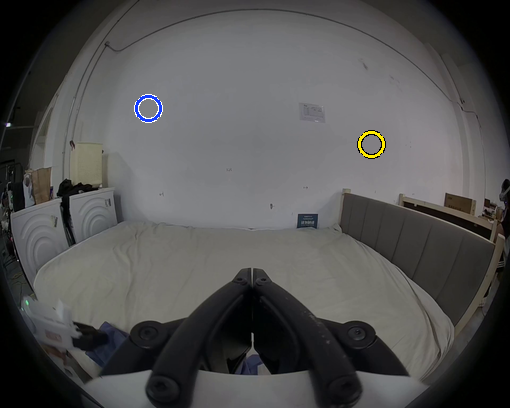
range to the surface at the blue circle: 40.7 inches.
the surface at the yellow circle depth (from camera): 41.6 inches.
